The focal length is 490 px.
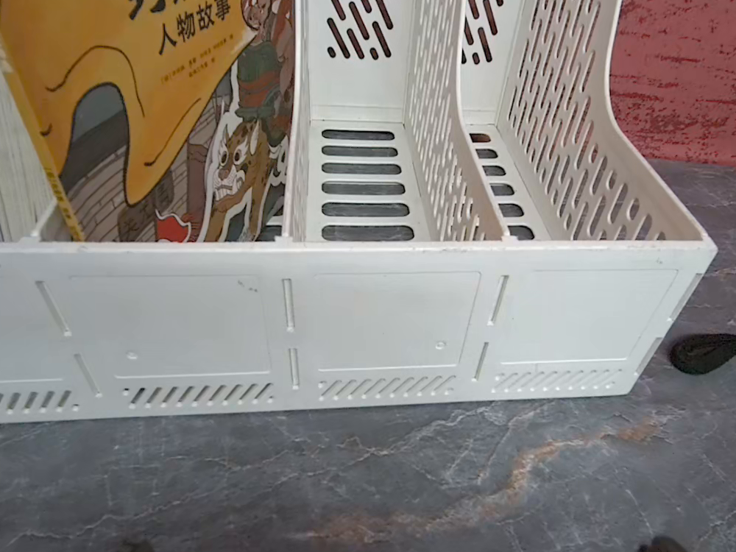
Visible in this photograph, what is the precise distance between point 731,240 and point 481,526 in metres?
0.279

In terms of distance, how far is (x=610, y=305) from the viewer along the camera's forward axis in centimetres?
19.8

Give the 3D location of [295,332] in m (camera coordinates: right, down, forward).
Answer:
(-0.028, 0.021, 0.196)

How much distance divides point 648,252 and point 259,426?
0.575ft

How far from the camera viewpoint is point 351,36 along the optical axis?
370 millimetres

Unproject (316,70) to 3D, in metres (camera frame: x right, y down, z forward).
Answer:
(-0.039, -0.147, 0.385)

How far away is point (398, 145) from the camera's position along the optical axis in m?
0.388

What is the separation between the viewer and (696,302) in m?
0.292

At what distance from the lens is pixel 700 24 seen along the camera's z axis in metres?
0.375

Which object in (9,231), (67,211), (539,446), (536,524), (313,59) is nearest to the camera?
(67,211)

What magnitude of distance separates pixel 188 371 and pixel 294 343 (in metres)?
0.046

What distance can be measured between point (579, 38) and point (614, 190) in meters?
0.092

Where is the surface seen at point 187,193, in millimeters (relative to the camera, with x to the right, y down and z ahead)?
(-80, -34, 226)

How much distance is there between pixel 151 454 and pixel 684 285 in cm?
23.0

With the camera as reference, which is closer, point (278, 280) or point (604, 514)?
point (278, 280)

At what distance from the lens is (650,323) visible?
209 millimetres

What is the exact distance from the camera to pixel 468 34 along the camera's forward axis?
375 millimetres

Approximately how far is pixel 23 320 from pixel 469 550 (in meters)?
0.182

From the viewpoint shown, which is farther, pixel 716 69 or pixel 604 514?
pixel 716 69

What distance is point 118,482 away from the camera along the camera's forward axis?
205 millimetres

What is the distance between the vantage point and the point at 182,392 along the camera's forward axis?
0.706 feet

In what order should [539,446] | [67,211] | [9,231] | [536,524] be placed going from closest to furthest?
1. [67,211]
2. [536,524]
3. [539,446]
4. [9,231]

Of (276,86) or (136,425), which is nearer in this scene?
(136,425)
